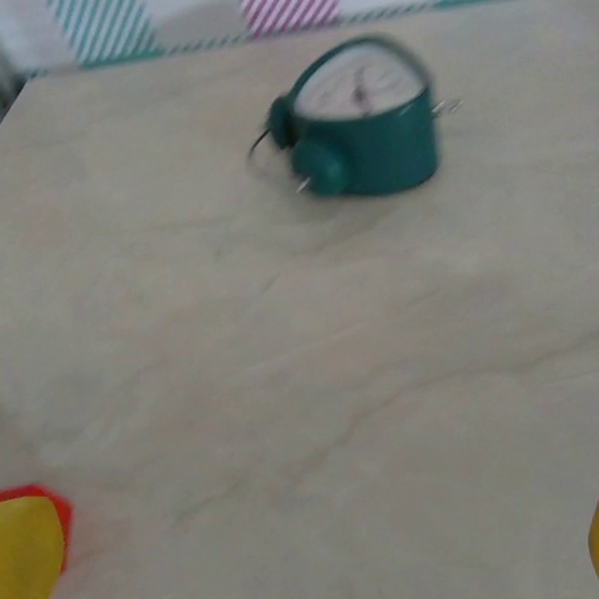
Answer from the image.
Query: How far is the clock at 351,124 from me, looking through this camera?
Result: 0.276 meters.
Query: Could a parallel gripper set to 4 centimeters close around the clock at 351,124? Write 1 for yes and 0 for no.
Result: 0
